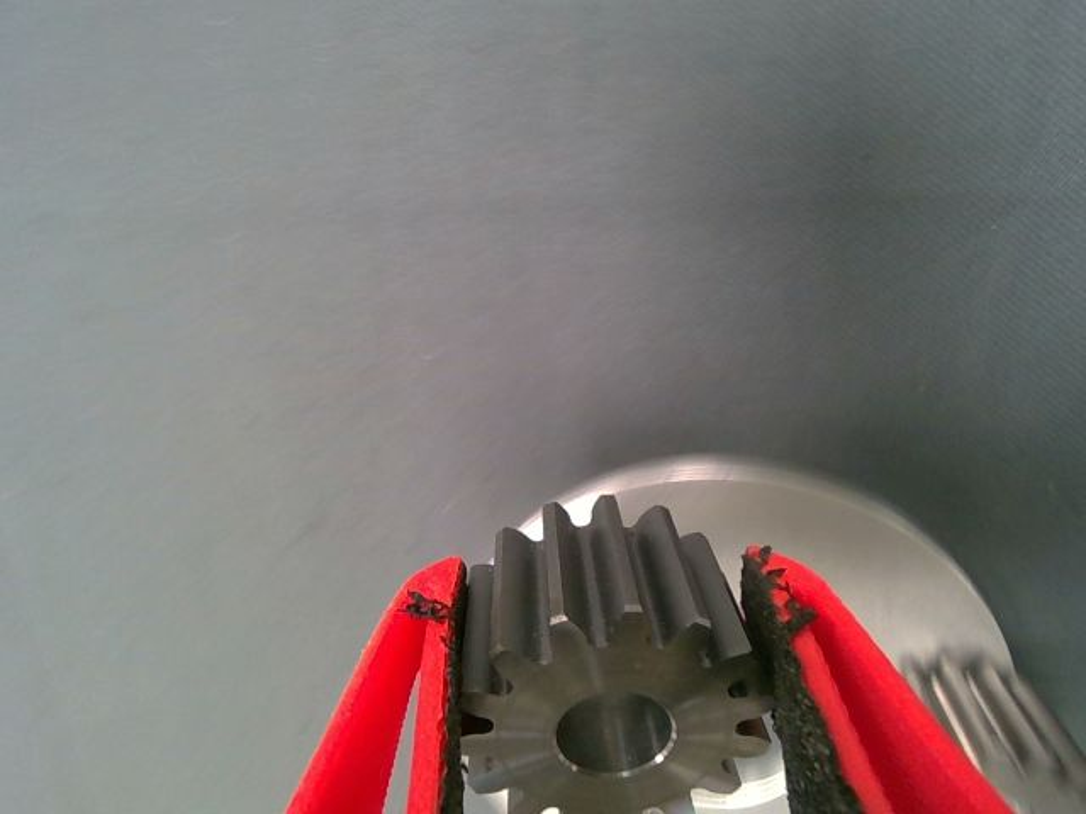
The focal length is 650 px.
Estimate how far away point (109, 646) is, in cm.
18.9
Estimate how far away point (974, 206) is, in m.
0.126
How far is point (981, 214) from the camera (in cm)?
12.6
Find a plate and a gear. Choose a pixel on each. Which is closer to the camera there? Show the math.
Plate: at (847, 528), depth ≈ 14.5 cm
Gear: at (601, 670), depth ≈ 7.9 cm
Depths: 7.9 < 14.5
Closer to the camera: gear
